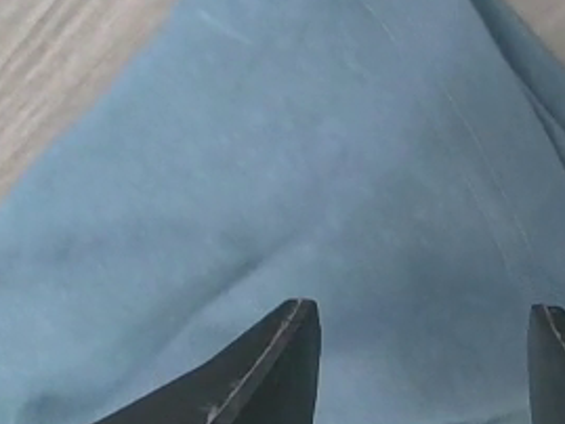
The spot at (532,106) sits 18 centimeters from the camera.
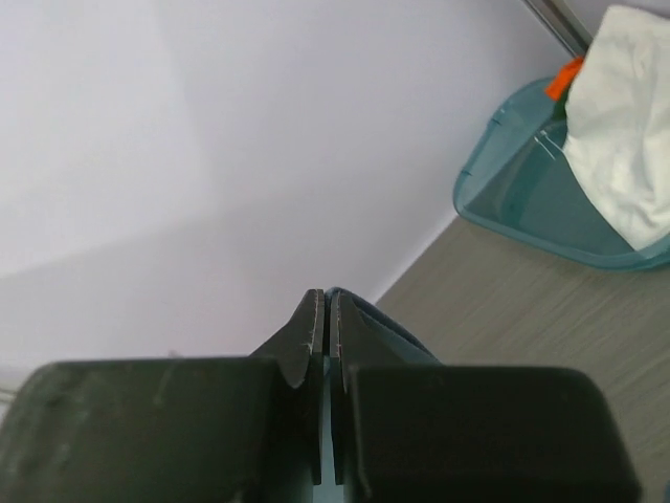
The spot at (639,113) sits 48 centimeters from the camera.
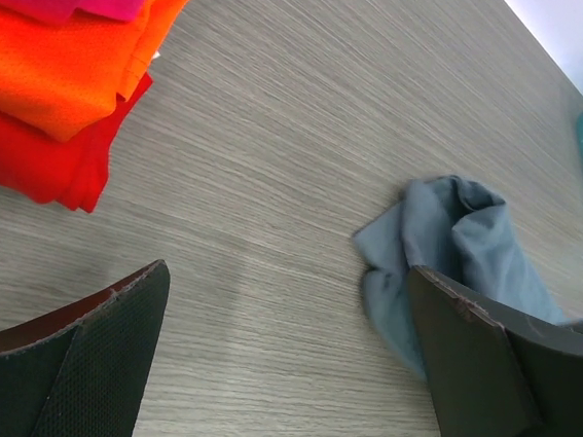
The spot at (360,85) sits 34 centimeters from the camera.
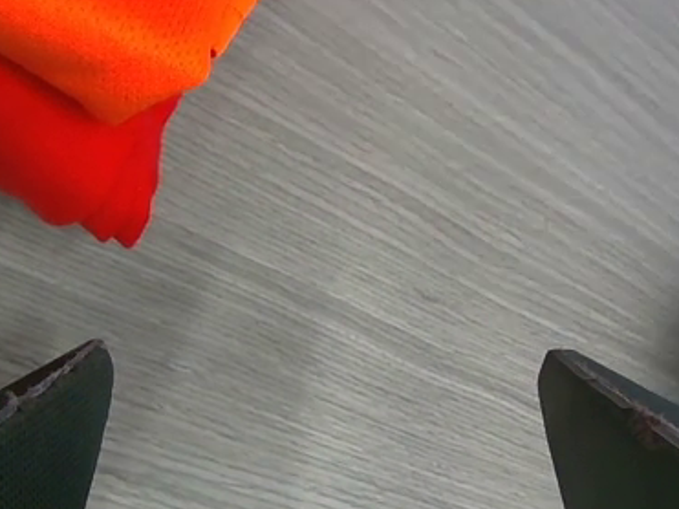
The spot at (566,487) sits 13 centimeters from the camera.
